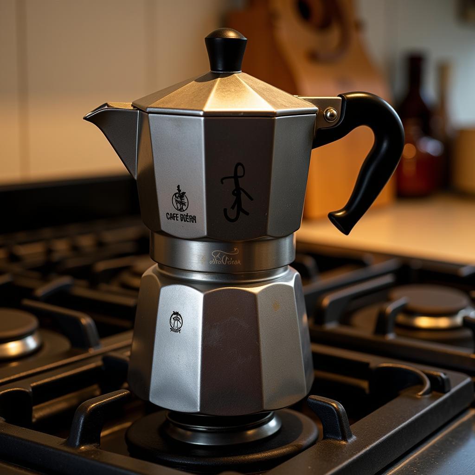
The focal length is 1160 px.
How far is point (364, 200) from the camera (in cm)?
57.7
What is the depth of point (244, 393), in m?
0.554
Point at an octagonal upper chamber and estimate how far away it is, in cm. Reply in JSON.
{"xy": [215, 150], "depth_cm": 52.3}
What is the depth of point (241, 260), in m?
0.546
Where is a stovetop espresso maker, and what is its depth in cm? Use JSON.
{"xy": [232, 228], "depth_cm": 53.6}
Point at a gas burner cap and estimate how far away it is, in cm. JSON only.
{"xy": [221, 456], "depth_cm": 56.1}
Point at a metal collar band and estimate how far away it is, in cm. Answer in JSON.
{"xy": [222, 254], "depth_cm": 54.2}
